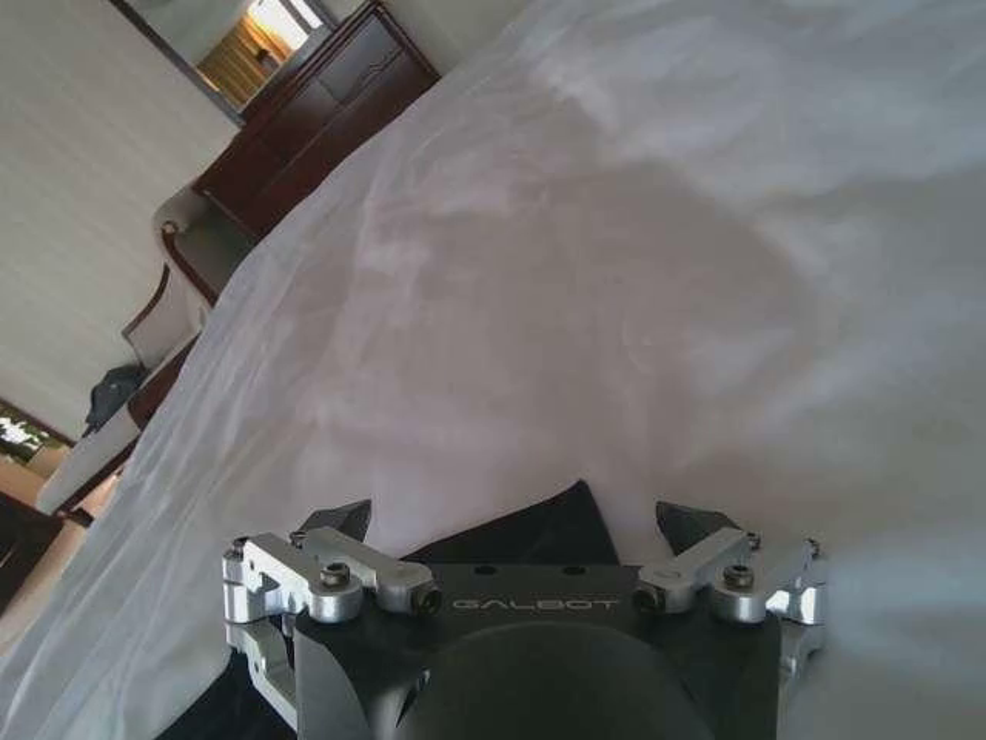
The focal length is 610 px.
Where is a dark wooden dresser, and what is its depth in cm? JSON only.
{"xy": [341, 91], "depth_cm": 256.3}
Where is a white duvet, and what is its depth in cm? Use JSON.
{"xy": [663, 253], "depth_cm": 27.9}
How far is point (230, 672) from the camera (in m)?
0.280
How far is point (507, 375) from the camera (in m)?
0.298
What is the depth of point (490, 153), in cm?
54.8
